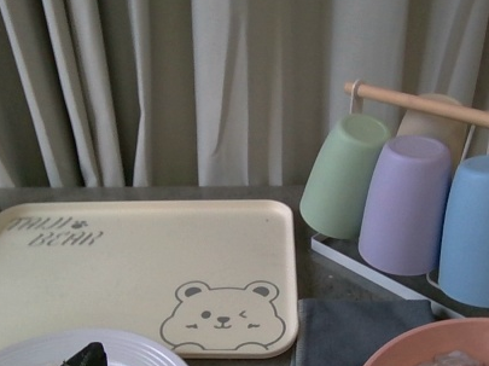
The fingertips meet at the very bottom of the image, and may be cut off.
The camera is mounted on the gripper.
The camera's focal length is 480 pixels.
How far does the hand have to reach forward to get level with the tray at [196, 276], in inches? 14.1in.
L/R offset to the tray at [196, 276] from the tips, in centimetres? Left by 8.5cm.
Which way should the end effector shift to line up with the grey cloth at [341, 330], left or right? Right.
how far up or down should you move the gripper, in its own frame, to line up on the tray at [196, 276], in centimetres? Down by 21.2cm.
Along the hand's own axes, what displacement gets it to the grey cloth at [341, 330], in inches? Right by 2.2in / down by 8.0in / forward by 10.1in.
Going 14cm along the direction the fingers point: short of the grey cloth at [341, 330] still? Yes.
